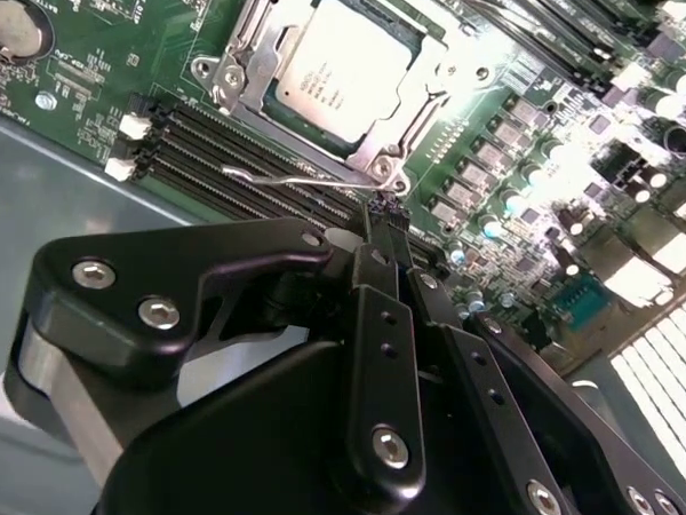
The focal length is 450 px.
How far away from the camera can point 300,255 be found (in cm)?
10.5

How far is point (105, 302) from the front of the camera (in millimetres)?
68

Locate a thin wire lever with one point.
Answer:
[300, 180]

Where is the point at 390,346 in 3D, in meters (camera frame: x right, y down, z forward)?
(0.009, 0.017, 0.086)

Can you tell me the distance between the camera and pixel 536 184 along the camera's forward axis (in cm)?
19.0

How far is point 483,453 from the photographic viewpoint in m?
0.073

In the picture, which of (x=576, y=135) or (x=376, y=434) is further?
(x=576, y=135)

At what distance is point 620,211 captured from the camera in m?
0.203

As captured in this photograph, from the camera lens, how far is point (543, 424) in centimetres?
9.8

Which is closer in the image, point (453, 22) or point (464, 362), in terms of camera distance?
point (464, 362)

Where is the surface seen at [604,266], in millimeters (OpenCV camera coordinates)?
(113, 4, 194)

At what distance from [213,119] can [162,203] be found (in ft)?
0.155

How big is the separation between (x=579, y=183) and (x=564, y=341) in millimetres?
78

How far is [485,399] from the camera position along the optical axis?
3.24 inches

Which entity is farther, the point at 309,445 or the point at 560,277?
the point at 560,277

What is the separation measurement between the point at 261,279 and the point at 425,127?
0.110 m

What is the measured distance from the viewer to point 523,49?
169 millimetres

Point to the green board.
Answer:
(82, 61)

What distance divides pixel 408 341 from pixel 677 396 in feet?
0.467
